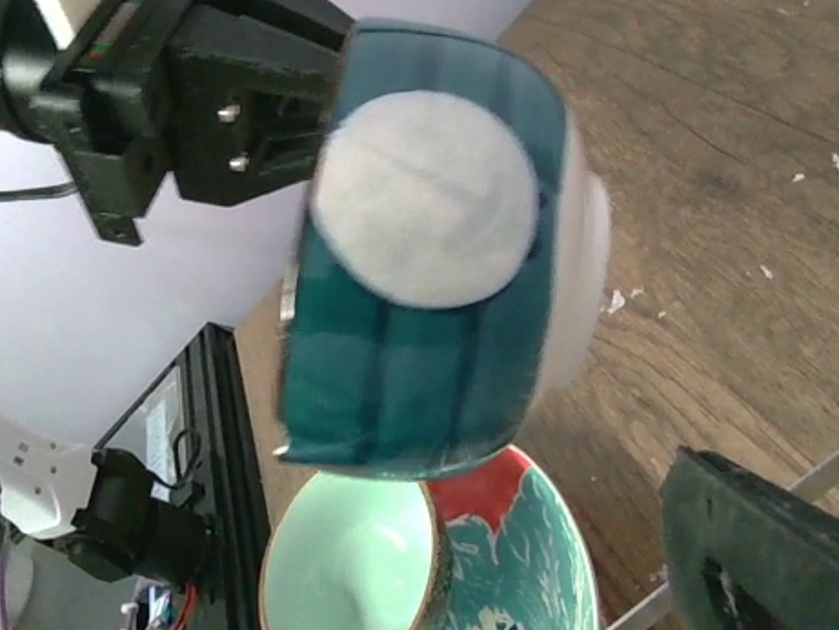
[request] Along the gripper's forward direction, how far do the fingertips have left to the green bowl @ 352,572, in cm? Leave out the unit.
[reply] 21.2
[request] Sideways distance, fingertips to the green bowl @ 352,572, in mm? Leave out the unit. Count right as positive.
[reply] 14
